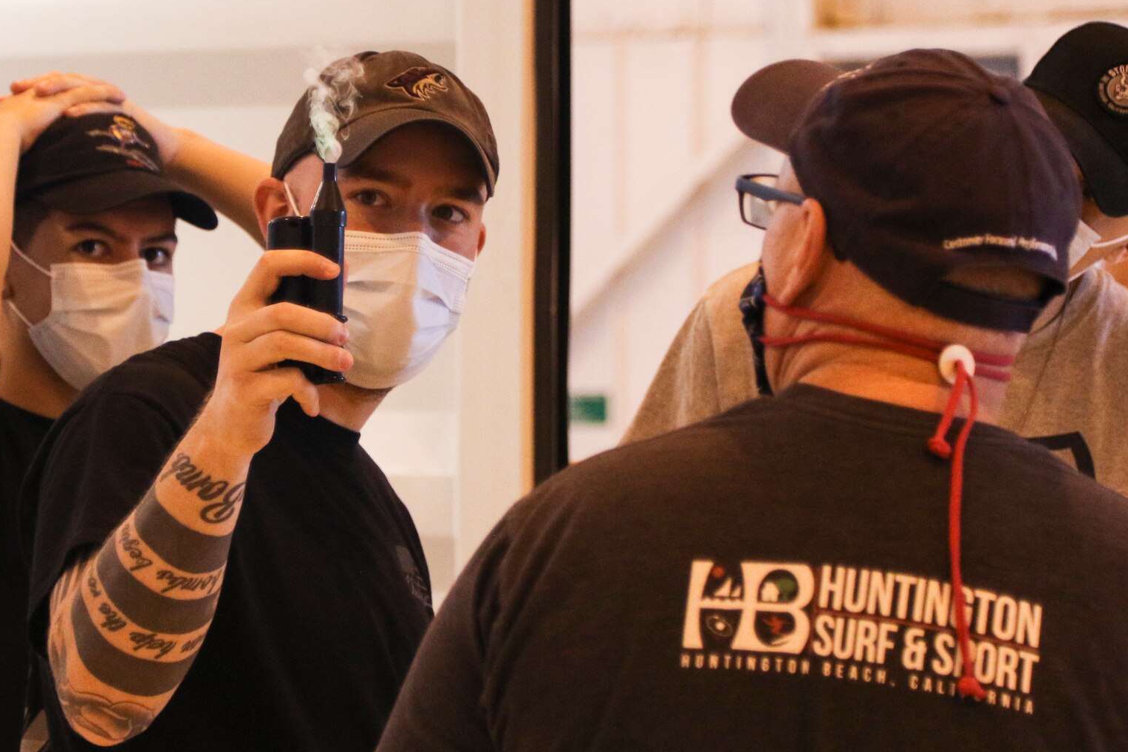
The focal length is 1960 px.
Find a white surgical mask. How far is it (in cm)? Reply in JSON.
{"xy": [98, 316], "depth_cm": 187.5}
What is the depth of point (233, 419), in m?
1.45
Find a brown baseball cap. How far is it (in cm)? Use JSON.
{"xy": [391, 111], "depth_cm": 168.9}
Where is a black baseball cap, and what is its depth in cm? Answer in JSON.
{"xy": [925, 176], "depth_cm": 128.3}
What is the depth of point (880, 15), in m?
2.27
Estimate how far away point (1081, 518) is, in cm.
126.7
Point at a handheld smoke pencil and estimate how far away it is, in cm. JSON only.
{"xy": [321, 242], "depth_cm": 149.4}
